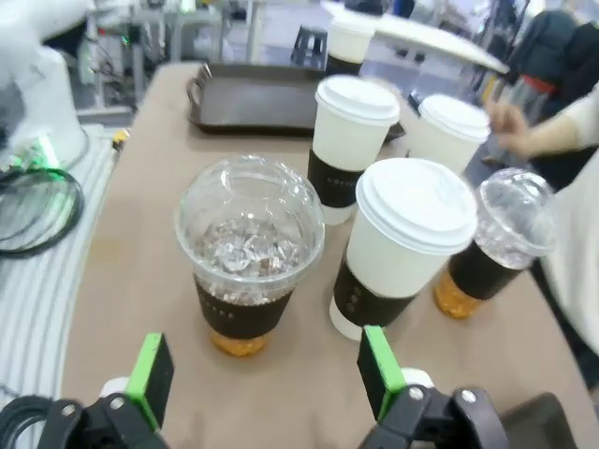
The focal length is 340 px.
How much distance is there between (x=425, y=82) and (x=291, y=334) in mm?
4087

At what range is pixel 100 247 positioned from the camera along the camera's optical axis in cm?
34.0

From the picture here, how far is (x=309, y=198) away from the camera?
199 mm

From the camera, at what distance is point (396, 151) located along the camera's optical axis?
584 mm

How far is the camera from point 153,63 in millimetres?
2229

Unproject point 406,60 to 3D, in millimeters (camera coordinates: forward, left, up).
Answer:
(4183, -1506, 2444)

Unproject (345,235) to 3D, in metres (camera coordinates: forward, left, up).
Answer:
(0.416, -0.057, -0.001)

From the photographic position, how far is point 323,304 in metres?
0.342

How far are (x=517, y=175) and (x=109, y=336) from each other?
0.400m

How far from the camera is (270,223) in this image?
182mm

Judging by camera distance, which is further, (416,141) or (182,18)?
(182,18)

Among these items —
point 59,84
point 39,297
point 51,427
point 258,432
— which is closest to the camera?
point 51,427

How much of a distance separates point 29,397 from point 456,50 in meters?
2.257

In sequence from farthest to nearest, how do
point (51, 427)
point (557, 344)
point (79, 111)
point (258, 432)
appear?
point (79, 111) → point (557, 344) → point (258, 432) → point (51, 427)

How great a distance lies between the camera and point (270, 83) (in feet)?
2.265

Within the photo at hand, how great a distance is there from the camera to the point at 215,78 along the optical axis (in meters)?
0.673

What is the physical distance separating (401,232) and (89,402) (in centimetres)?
28.4

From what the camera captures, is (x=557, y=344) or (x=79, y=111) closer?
(x=557, y=344)

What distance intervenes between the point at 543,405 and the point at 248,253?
34.4 cm

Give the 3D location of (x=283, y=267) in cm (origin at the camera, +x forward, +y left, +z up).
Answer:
(18.1, 0.9, -1.8)

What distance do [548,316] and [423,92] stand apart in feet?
11.544

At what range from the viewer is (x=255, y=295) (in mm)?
197

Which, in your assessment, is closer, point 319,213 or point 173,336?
point 319,213
